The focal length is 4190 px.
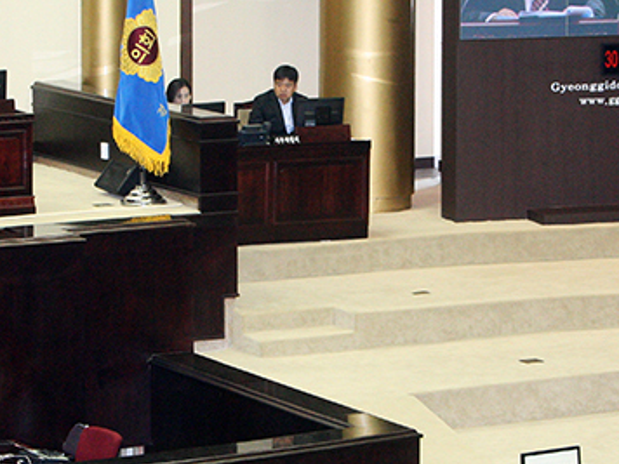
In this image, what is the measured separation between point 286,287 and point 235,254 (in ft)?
3.90

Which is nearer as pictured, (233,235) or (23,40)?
(233,235)

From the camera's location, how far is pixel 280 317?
23.1 m

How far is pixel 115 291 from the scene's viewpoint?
22.3 meters

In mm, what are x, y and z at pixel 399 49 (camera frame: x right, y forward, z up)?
(585, 27371, 1192)

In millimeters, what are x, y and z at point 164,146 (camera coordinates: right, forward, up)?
(-823, 23755, 483)

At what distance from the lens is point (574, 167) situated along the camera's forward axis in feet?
91.0

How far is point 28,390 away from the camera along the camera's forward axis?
21.8 metres

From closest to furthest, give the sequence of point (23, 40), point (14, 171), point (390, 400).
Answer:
point (390, 400), point (14, 171), point (23, 40)

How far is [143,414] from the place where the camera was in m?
22.4

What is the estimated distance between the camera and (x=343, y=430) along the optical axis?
18.0 metres

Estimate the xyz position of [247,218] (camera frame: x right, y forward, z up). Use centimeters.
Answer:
(-37, 2524, 8)

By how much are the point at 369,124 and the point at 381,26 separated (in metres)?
0.67

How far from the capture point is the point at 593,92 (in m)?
27.6

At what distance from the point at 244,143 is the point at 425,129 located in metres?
7.78

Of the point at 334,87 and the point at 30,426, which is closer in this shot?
the point at 30,426

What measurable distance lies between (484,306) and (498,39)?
12.6 feet

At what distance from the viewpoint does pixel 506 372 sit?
72.0 ft

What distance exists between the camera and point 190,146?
23785 mm

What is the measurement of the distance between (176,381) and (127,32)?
126 inches

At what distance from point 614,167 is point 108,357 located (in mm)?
6591

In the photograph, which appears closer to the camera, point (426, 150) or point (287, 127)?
point (287, 127)

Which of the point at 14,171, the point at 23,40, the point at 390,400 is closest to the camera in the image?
the point at 390,400
